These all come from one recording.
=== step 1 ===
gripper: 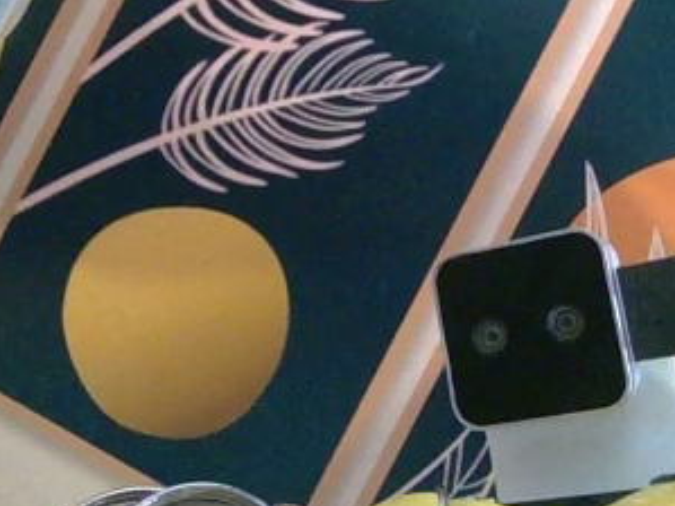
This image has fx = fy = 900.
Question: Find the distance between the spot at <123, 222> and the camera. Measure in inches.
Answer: approximately 27.8 inches

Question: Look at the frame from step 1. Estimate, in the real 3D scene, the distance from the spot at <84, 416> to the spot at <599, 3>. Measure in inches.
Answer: approximately 19.7 inches

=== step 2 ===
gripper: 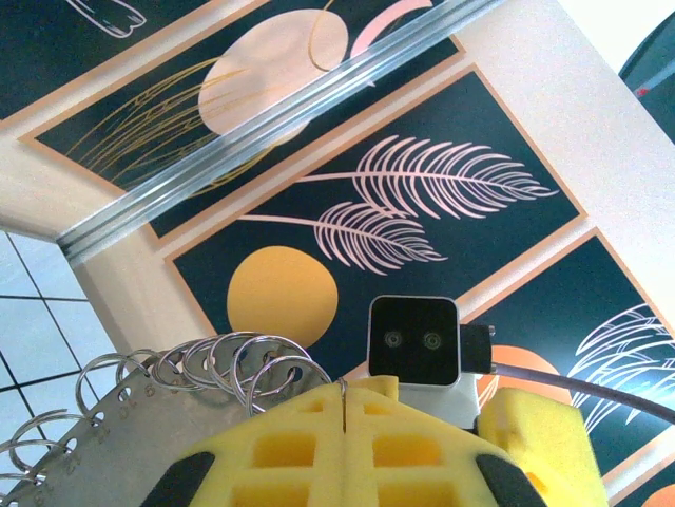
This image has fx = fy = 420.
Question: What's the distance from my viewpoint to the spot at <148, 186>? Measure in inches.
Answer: approximately 26.1 inches

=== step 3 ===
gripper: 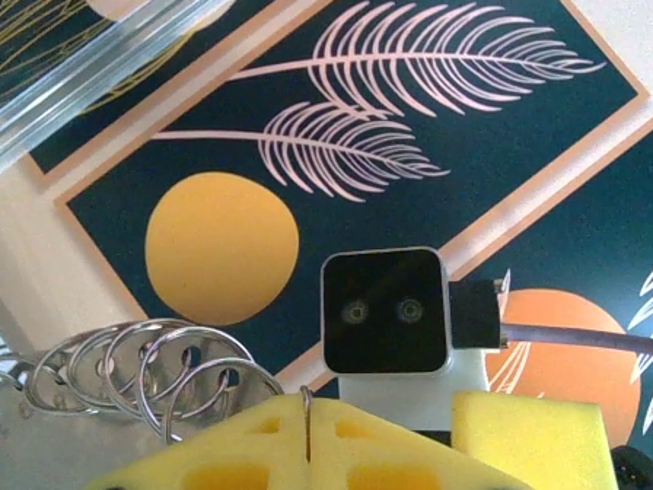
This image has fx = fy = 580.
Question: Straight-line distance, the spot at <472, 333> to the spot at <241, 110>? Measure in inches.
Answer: approximately 21.3 inches

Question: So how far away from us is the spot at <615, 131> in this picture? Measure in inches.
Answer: approximately 26.5 inches

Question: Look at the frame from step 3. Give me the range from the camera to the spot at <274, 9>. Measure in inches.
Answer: approximately 26.5 inches

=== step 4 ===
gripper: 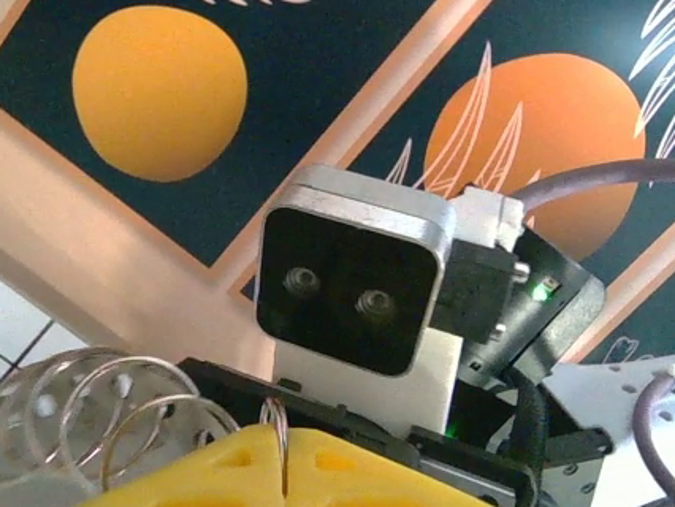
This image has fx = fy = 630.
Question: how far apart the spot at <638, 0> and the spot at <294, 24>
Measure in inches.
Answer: approximately 13.1 inches

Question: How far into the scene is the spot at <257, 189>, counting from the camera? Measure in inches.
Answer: approximately 25.8 inches

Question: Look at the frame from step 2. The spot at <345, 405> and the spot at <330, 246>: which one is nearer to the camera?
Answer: the spot at <345, 405>

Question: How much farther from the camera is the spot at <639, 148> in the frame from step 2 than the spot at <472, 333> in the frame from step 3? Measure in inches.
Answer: 20.5 inches

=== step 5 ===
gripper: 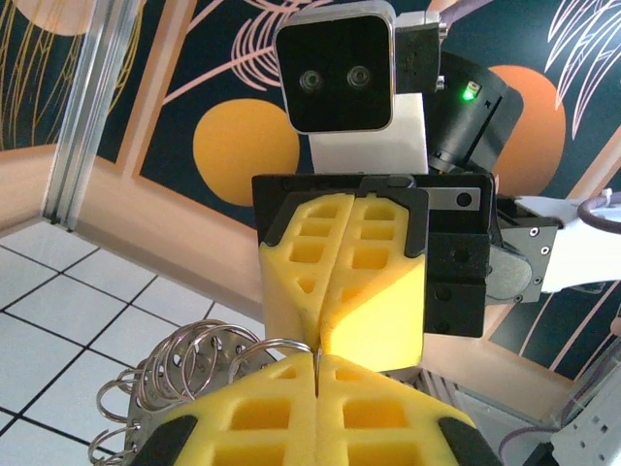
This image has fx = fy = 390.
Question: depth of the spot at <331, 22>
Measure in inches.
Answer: approximately 5.3 inches

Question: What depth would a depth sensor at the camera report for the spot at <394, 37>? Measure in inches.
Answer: approximately 5.3 inches

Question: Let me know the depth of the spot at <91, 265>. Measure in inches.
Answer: approximately 22.0 inches

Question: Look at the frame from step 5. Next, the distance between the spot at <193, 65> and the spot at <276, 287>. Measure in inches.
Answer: approximately 22.8 inches

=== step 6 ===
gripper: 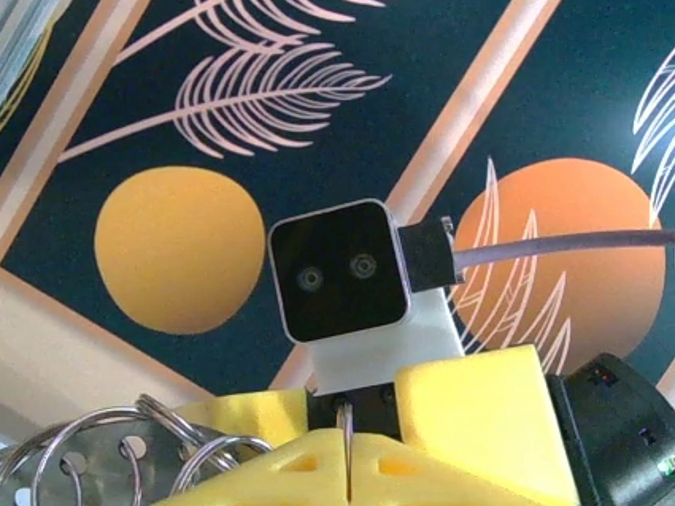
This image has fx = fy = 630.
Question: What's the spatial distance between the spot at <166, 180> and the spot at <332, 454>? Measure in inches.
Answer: approximately 23.4 inches

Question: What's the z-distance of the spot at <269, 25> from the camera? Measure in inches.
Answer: approximately 24.5 inches

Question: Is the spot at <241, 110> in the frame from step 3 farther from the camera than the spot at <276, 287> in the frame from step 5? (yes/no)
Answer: yes

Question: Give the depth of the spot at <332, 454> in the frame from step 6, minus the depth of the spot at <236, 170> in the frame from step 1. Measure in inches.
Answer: -23.9 inches

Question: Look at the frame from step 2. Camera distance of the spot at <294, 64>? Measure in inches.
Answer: approximately 24.1 inches

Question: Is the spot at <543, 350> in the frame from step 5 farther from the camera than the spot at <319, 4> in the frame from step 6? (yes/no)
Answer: yes

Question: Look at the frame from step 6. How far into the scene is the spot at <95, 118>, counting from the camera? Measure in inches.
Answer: approximately 25.0 inches

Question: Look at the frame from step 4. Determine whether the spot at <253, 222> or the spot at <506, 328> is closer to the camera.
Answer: the spot at <506, 328>

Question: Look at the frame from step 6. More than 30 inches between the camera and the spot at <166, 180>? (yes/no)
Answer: no

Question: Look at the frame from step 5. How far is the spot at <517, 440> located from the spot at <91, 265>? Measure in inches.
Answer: approximately 30.6 inches

